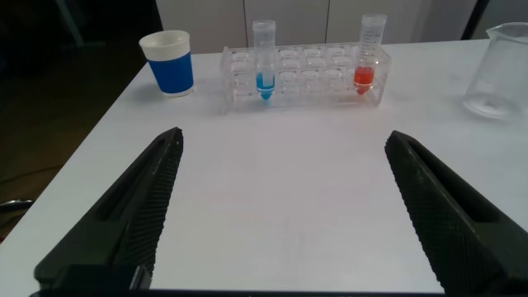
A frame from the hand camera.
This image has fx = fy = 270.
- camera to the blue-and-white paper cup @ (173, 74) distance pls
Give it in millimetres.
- The depth is 431 millimetres.
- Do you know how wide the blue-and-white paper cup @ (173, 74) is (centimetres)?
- 6.3 centimetres
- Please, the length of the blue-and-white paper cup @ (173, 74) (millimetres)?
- Maybe 106 millimetres.
